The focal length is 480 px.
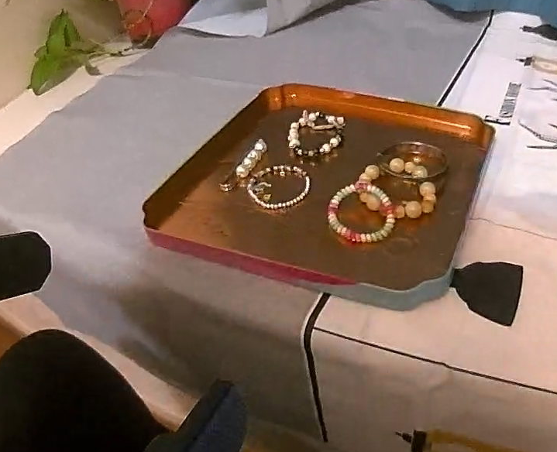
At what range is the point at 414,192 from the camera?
1.232 feet

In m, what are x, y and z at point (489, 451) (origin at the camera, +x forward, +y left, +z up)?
(0.280, -0.139, -0.158)

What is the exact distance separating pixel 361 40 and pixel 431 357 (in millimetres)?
545

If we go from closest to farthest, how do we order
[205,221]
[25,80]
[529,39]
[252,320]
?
[252,320] → [205,221] → [529,39] → [25,80]

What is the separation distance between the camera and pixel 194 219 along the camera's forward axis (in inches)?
15.60

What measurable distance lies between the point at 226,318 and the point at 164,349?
4.56 inches

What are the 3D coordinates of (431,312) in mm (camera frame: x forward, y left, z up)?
(288, -96, -55)

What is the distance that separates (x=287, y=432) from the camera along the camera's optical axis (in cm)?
40.9

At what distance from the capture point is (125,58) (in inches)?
30.13

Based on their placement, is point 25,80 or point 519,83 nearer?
point 519,83

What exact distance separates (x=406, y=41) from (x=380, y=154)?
33.3 cm

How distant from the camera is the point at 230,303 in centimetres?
32.5

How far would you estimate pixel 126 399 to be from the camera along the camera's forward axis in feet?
1.170

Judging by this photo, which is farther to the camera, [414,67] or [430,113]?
[414,67]

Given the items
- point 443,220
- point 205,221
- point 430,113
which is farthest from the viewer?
point 430,113

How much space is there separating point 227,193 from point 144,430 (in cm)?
21.2

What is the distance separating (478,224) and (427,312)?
0.097 meters

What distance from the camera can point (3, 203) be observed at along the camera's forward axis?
47.6 cm

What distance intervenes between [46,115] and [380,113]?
48.9 centimetres

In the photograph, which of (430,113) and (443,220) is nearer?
(443,220)

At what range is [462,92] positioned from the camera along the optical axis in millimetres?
518

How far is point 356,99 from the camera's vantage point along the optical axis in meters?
0.497

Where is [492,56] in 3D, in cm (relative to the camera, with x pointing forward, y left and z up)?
(60.0, -29.1, 24.8)
